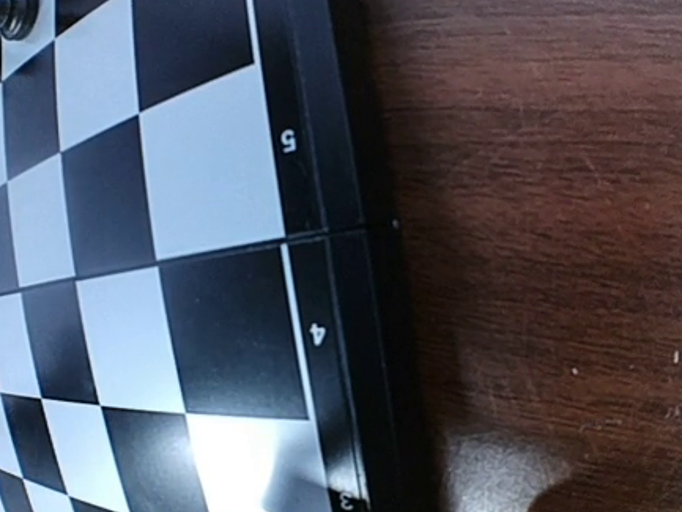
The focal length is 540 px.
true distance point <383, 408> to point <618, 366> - 41 millimeters
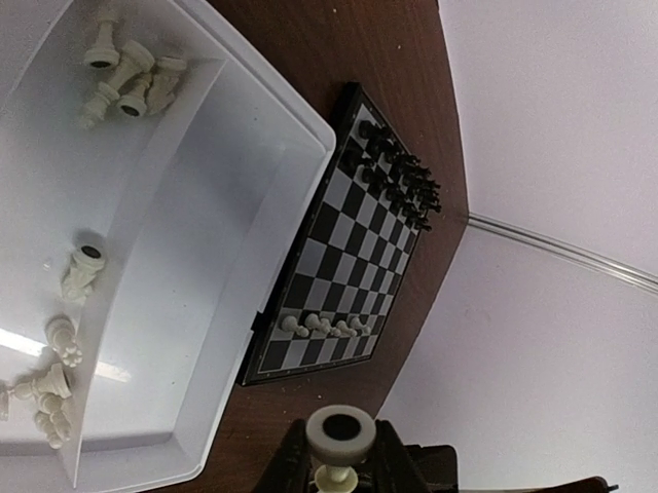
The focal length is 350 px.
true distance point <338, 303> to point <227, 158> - 208 millimeters
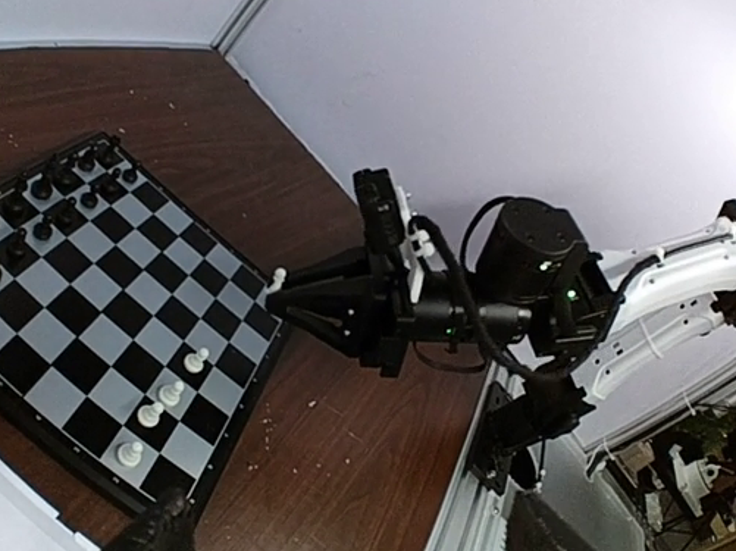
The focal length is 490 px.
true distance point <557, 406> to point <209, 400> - 406 millimeters
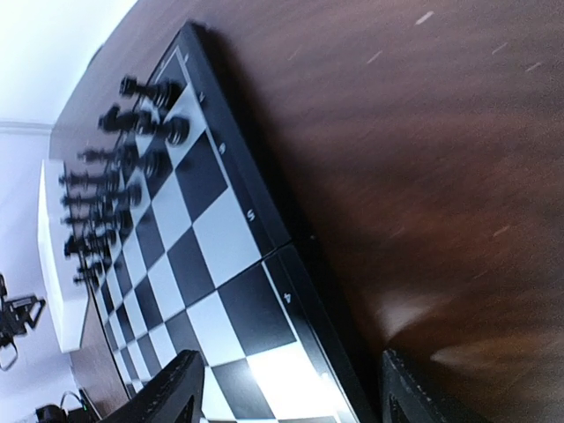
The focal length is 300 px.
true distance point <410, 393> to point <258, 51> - 147 millimeters
